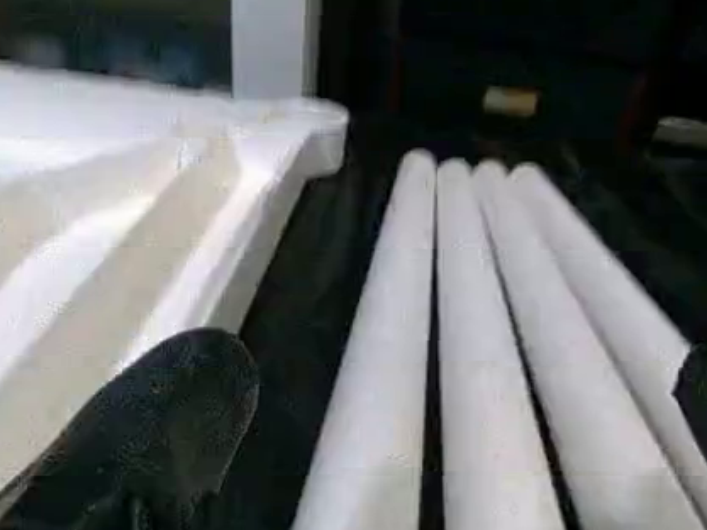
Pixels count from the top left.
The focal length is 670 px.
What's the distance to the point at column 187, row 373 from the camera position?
0.086 m.
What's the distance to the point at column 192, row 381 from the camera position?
0.086 m.
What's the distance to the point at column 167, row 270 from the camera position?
0.314 m.
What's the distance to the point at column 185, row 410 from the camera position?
0.083 m.
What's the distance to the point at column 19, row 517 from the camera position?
0.063 m.
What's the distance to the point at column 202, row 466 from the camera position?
0.086 m.
